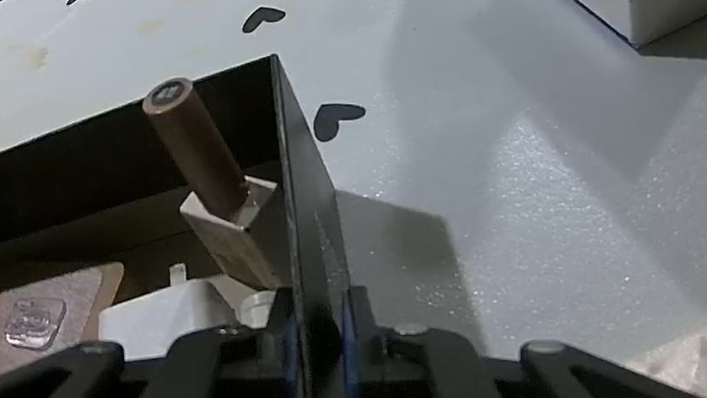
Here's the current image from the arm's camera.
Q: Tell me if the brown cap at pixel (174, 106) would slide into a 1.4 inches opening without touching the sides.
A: yes
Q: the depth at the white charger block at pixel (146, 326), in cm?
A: I'd say 19.1 centimeters.
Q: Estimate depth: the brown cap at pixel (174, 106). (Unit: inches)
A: Maybe 6.9 inches.
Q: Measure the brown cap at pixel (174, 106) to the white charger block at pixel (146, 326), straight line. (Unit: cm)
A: Straight line: 7.3 centimeters.
